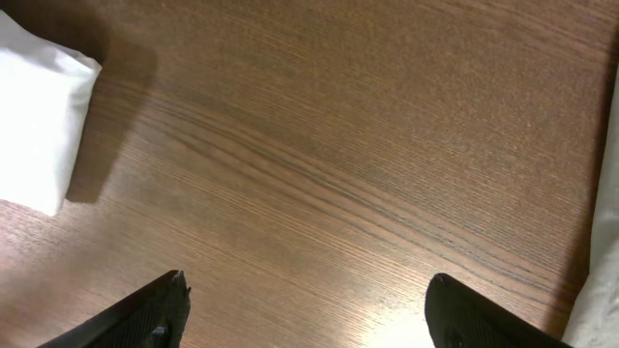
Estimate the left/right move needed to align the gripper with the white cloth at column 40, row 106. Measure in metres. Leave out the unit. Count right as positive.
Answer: -0.206
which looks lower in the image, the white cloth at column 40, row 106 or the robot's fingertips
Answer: the robot's fingertips
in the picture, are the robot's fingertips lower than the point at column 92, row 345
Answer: no
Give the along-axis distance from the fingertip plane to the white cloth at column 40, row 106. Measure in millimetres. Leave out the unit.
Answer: 165
